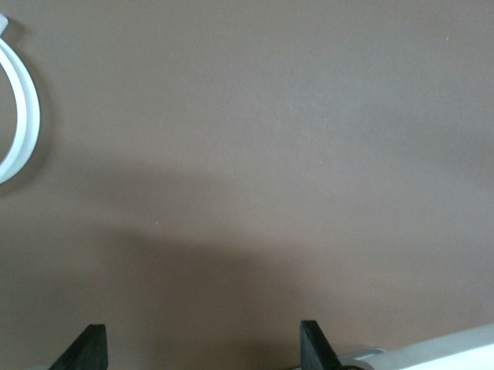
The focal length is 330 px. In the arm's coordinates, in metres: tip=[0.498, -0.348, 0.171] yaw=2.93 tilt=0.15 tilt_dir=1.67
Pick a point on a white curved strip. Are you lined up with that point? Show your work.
White curved strip: at (19, 111)
Going straight down, the gripper lands at: (207, 227)
Error right in the image ≈ -0.162 m
Error up in the image ≈ 0.118 m
Image right, in the arm's axes = (cos(yaw), sin(yaw)) = (cos(2.93), sin(2.93)) = (-0.978, 0.210)
Image up, in the arm's axes = (-sin(yaw), cos(yaw)) = (-0.210, -0.978)
Move = error right × image right + error up × image up = -0.162 × (-0.978, 0.210) + 0.118 × (-0.210, -0.978) = (0.134, -0.149) m
Target = tip + move = (0.498, -0.348) + (0.134, -0.149) = (0.632, -0.497) m
Distance to move = √(0.134² + (-0.149)²) = 0.200 m
Lined up (within 0.02 m)? 0.200 ≥ 0.02, so no
